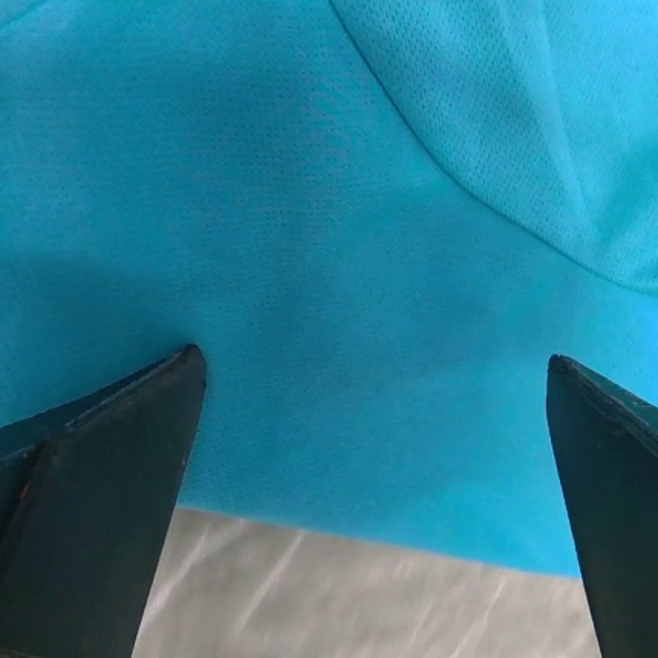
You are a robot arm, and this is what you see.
Query: Which direction and how far sideways to align the fingertips with the teal cloth near (392, 164), in cm?
Result: 0.5cm to the right
Query: Still short of the teal cloth near (392, 164) after the jaws advance 3cm straight ahead?
Result: Yes
